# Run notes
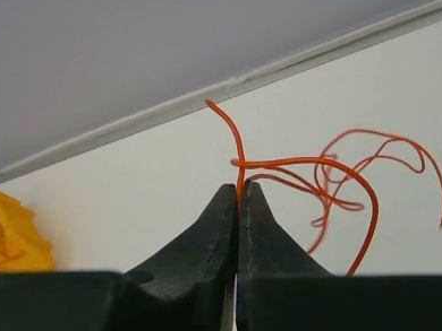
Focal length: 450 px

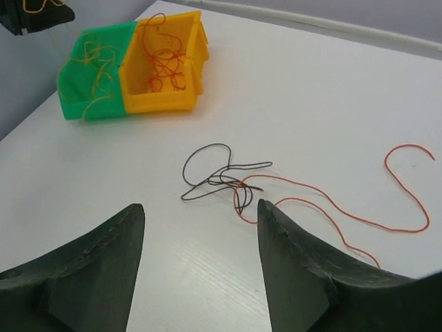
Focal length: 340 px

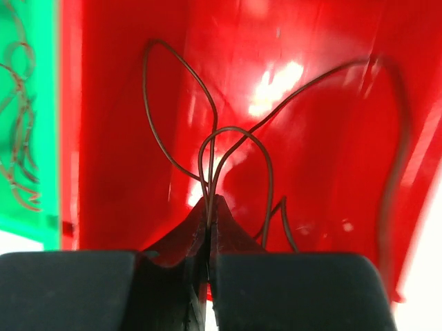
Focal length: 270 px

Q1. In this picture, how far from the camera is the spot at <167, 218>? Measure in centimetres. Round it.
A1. 19

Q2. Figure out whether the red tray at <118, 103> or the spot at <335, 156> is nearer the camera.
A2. red tray at <118, 103>

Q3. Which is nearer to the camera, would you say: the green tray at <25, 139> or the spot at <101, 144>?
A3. spot at <101, 144>

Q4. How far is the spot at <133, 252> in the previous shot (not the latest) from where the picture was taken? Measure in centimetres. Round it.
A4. 13

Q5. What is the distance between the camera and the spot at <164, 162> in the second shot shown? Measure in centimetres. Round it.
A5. 52

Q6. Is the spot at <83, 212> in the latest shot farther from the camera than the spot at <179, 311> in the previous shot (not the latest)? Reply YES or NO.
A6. NO.

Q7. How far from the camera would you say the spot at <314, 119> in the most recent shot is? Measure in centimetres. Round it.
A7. 15

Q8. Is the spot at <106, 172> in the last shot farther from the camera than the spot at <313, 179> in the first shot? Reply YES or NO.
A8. NO.

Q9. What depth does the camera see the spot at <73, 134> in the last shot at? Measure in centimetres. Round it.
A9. 10

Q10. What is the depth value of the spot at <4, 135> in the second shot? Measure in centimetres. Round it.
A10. 67

